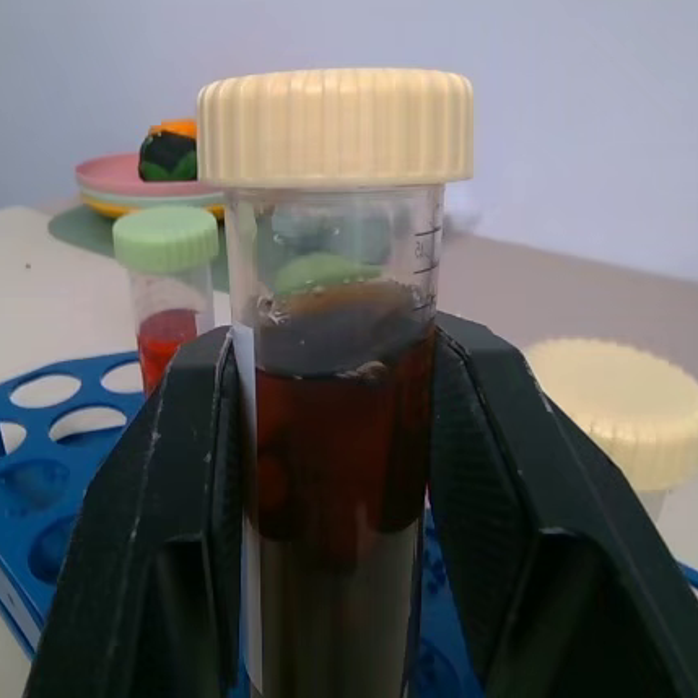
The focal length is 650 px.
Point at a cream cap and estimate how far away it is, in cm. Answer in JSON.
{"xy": [321, 127], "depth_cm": 6.9}
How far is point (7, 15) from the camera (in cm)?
84.1
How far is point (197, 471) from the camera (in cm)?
6.4
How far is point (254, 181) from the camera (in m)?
0.07
